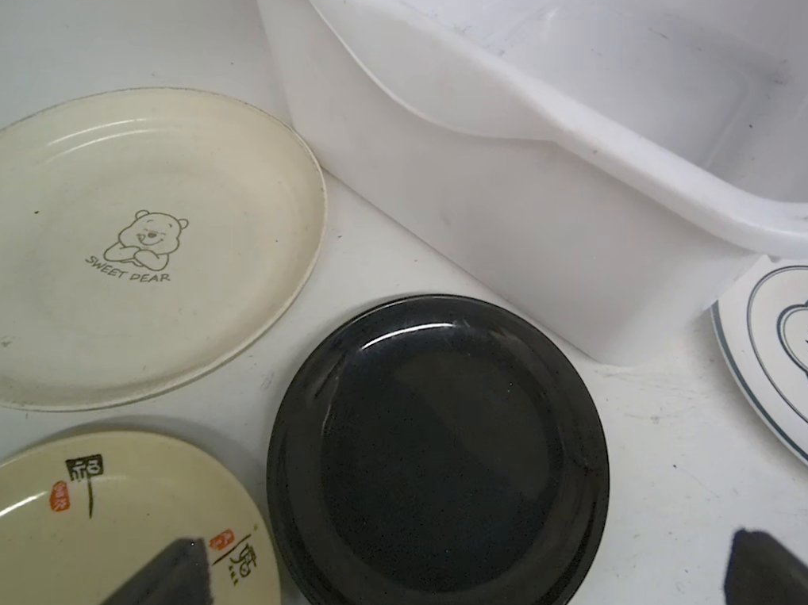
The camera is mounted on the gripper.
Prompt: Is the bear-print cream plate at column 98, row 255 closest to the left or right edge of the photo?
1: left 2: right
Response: 1

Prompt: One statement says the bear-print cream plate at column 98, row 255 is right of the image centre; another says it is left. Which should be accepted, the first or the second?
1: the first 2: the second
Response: 2

